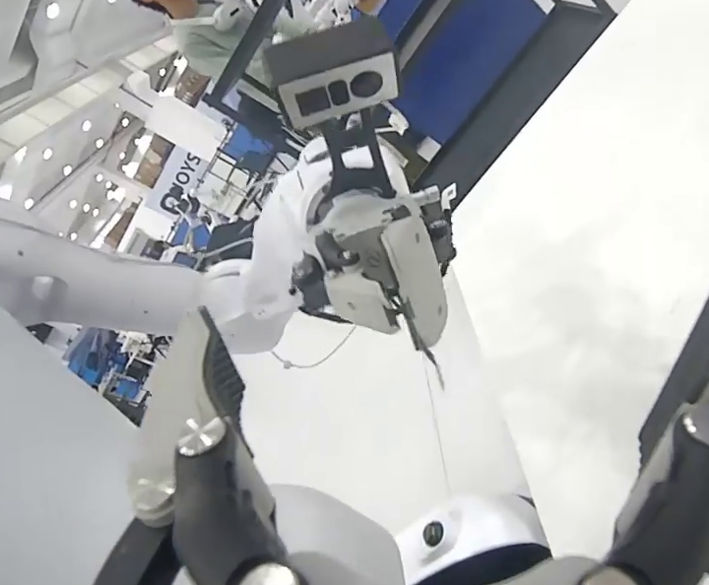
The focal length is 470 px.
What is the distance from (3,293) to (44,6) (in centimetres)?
599.3

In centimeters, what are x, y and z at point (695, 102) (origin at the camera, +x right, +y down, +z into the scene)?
(33.5, -18.6, 40.4)

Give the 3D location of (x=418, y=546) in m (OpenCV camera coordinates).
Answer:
(0.130, 0.479, 0.885)

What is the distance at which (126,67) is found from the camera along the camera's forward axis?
19.039 feet

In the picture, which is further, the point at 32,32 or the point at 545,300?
the point at 32,32

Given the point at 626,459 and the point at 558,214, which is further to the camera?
the point at 558,214

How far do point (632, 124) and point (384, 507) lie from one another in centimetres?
137.2

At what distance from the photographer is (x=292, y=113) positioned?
0.811 ft

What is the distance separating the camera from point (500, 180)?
64.4 cm

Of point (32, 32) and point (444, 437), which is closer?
point (444, 437)

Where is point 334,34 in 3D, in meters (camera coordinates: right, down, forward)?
(-0.007, -0.130, 0.236)

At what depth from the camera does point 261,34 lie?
1231 mm

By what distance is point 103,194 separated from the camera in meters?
5.796

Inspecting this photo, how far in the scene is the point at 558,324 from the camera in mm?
430

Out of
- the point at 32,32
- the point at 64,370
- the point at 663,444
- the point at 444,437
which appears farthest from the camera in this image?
the point at 32,32

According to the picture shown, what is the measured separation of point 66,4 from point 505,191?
244.29 inches

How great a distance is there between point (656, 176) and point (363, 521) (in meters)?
0.489

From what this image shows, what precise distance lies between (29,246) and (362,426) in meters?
1.514

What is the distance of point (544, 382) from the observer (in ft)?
1.360

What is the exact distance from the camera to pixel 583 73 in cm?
60.0

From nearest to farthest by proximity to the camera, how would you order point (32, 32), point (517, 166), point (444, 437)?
point (517, 166) → point (444, 437) → point (32, 32)

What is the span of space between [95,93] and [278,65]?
20.770ft

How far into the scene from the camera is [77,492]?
14.16 inches
